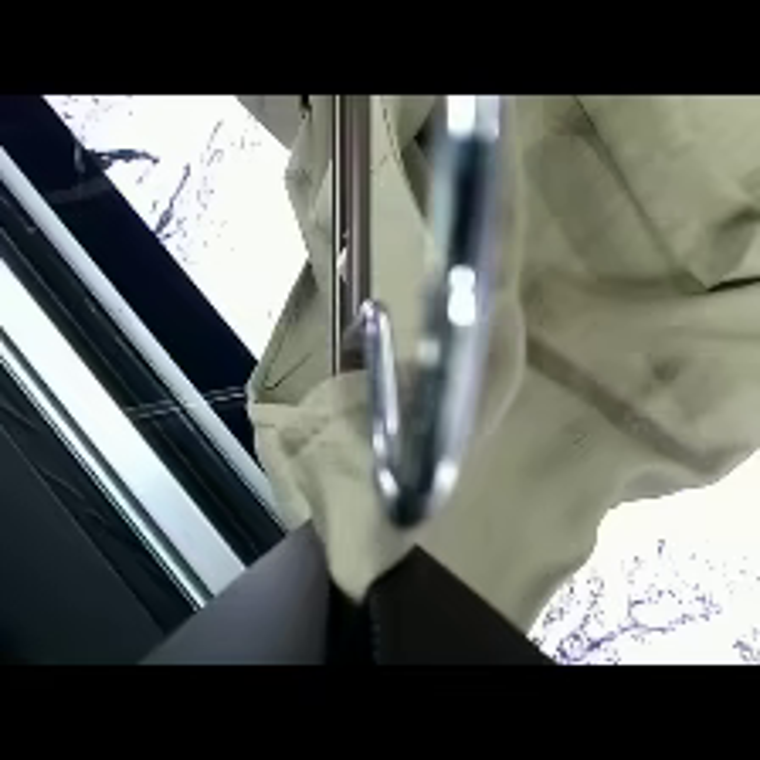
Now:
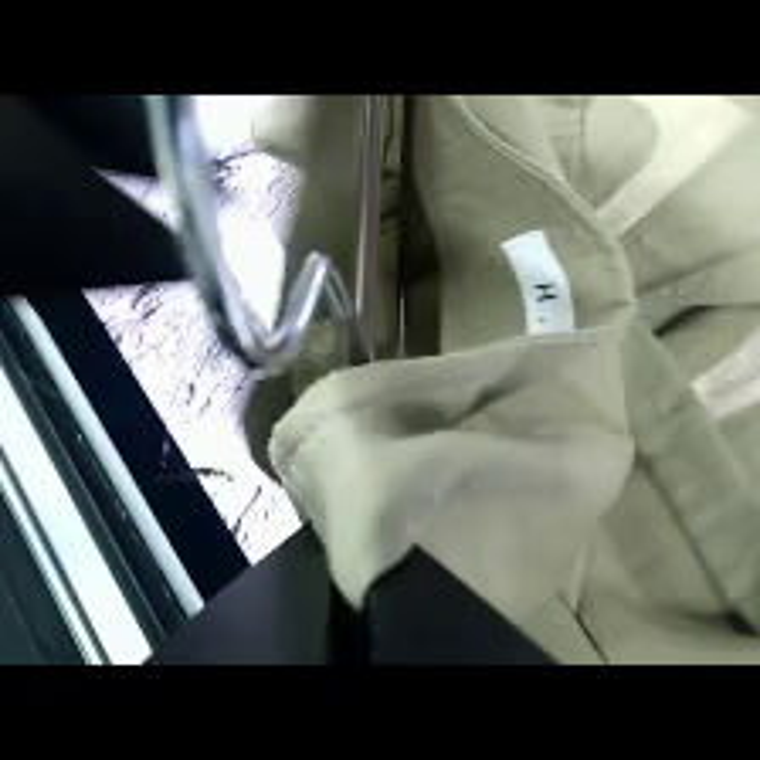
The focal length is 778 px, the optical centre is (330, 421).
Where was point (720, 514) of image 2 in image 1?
[669, 161]
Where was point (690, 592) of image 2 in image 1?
[634, 250]
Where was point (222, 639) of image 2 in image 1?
on the gripper
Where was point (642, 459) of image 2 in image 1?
[588, 111]
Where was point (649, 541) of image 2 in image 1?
[594, 202]
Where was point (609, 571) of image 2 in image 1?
[552, 241]
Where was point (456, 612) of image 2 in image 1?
on the gripper
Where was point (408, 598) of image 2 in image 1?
on the gripper
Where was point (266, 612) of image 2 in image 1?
on the gripper
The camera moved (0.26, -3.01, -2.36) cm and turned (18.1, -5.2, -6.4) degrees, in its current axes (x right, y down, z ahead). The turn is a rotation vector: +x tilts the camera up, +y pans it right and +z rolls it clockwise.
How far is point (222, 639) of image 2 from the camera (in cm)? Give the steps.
Match in image 1: it moves with the camera, so can't triangulate
Estimated depth ≈ 13.0 cm
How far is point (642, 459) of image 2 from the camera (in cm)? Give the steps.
Match in image 1: (588, 111)
Lens distortion: small
Without the rotation = (588, 111) rotated by (-18.1, 5.2, 6.4) degrees = (668, 398)
Shift in y = 398 − 459 = -61 px
Pixels from centre = 398 − 421 = -23 px
Depth = (focal length × move down − pixels from centre × move ahead) / shift = (778 × (-3.01) − (-23) × (-2.36)) / (-61) = (-2341.78 − 54.28) / (-61) = -2396.06 / (-61) = 39.3 cm
